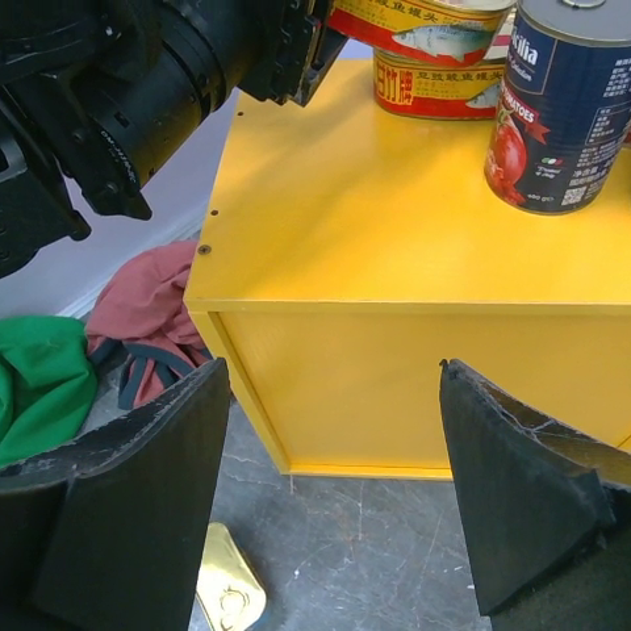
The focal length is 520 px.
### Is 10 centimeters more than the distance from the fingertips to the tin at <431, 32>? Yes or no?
no

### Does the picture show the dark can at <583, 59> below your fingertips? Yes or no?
no

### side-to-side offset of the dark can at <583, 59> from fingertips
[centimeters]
right by 11.2 centimeters

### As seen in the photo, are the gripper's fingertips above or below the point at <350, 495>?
above

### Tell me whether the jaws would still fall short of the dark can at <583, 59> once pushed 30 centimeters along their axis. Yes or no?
no

